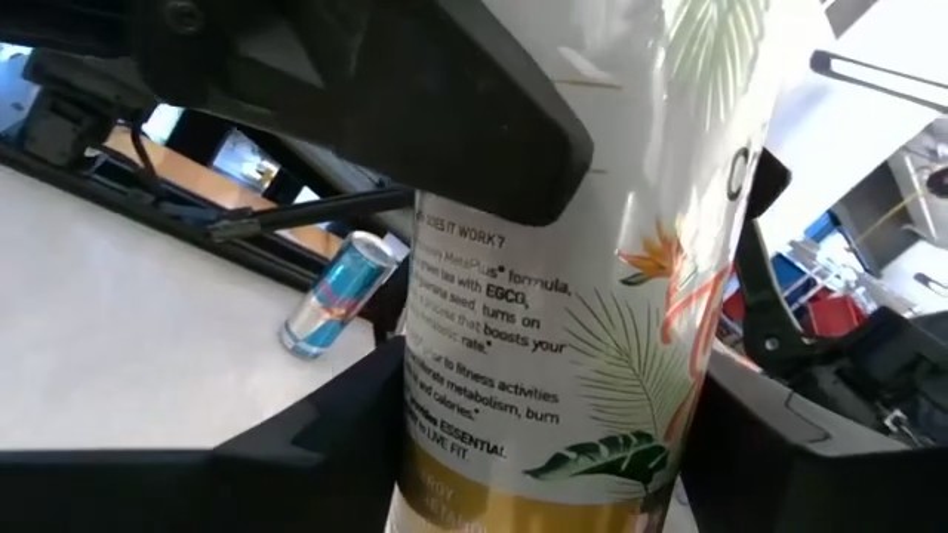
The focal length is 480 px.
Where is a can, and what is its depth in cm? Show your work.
Pixel: (363, 264)
Endpoints: (295, 355), (380, 240)
Size in pixels = sqrt((380 - 295)^2 + (355 - 240)^2) = 143 px
Real size: about 14.3 cm
Depth = focal length * real size / size in pixels = 480 * 14.3 / 143 = 48.0 cm
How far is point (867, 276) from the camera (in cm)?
320.1
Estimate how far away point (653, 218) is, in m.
0.06
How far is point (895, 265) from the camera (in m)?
3.21
